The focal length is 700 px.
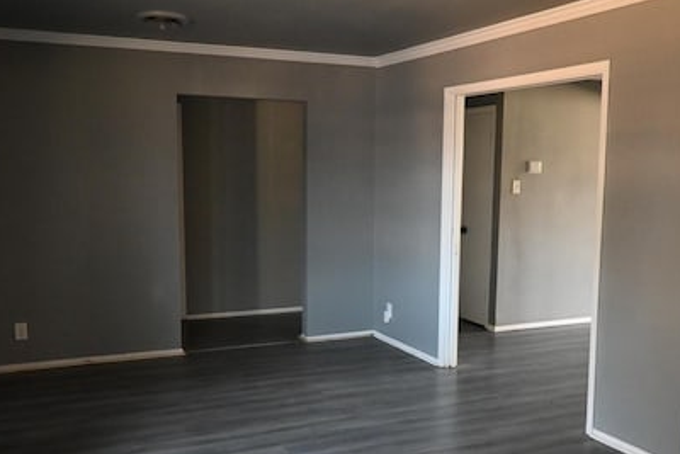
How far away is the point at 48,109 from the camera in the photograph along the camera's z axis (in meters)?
5.21

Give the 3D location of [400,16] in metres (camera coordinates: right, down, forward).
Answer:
(0.38, -1.30, 4.38)

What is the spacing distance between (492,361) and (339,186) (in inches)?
78.0

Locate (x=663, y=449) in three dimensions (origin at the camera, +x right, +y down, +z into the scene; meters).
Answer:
(1.67, 1.15, 3.50)

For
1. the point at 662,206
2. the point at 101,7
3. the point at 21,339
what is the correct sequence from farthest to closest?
the point at 21,339 > the point at 101,7 > the point at 662,206

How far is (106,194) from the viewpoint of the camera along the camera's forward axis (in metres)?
5.40

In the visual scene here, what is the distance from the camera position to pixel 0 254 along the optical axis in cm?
514

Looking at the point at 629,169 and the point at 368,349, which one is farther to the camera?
the point at 368,349

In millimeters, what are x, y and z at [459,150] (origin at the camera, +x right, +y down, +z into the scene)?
(895, -567, 5223)

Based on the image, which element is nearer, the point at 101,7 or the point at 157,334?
the point at 101,7

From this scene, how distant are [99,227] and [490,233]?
140 inches

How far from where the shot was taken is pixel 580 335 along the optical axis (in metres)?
6.47

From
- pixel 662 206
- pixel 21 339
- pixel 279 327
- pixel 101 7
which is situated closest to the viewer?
pixel 662 206

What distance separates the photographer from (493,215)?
6695 mm

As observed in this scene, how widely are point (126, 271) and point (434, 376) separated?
2.51 meters

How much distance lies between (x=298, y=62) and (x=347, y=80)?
18.5 inches

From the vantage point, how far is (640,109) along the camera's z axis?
361cm

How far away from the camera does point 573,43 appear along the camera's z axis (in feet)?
13.2

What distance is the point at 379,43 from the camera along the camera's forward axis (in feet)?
17.6

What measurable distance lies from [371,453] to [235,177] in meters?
4.26

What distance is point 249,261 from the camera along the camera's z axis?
7463 millimetres

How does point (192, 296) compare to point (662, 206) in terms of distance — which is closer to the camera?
point (662, 206)

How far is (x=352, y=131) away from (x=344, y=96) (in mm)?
311
